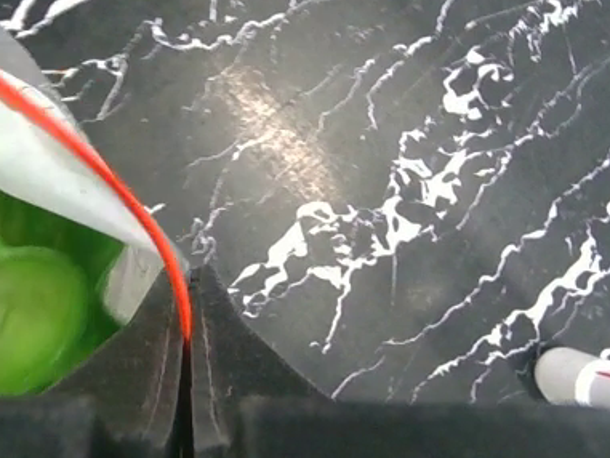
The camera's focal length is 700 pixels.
> Farther one, point (61, 4) or point (556, 236)?
point (556, 236)
> Work out how far point (420, 175) is from the camera's viewpoint. I need it in inches.
around 17.1 inches
> How far apart, point to point, are point (420, 175) and point (449, 196) (inches)?
around 0.9 inches
> Less than 30 inches between the lens and point (453, 216)? (yes/no)
yes
> distance camera point (373, 417)
I need it in inches.
around 1.4 inches
> Q: distance between point (61, 4) and point (373, 417) (inches)?
around 15.9 inches
> Compute the depth of point (449, 196) in camera coordinates. I need it in inches.
around 17.3 inches
